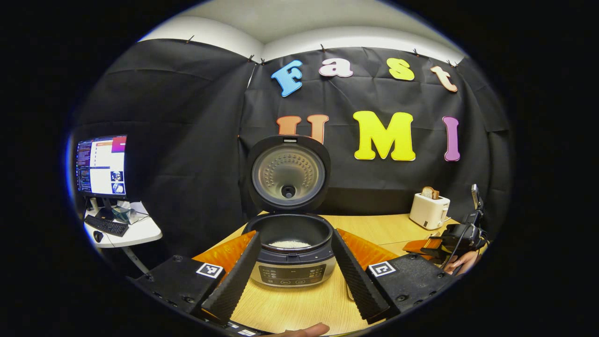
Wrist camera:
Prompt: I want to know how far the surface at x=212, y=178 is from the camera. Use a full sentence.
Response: The camera's distance to the surface at x=212, y=178 comes out to 80.9 cm.

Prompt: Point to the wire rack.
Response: No wire rack in view, so I can't say.

